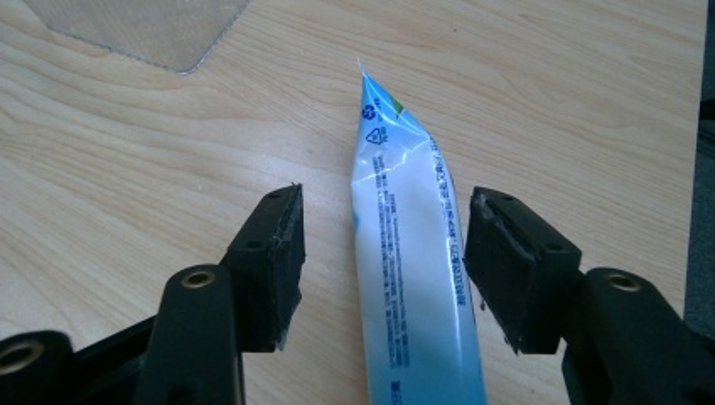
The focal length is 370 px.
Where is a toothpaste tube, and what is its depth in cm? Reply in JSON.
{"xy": [424, 361], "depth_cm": 12.0}
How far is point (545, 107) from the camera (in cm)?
21.8
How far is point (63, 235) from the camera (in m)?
0.17
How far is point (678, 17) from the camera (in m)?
0.26
